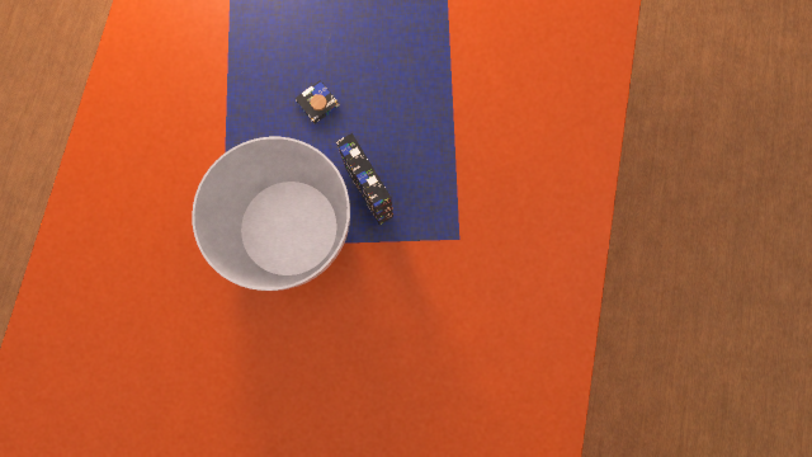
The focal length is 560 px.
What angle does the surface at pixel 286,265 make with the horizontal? ~0 deg.
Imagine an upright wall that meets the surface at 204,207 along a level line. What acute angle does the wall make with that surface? ~7 deg.
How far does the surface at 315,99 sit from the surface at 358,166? ~238 millimetres.
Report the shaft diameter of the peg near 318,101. ~30 millimetres.
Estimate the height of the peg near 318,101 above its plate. ~7 millimetres.
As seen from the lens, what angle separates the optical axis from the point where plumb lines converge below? ~11 deg.
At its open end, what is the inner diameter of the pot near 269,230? ~243 millimetres.
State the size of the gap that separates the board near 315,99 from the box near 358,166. ~109 millimetres.
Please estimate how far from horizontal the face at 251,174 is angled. ~73 deg.
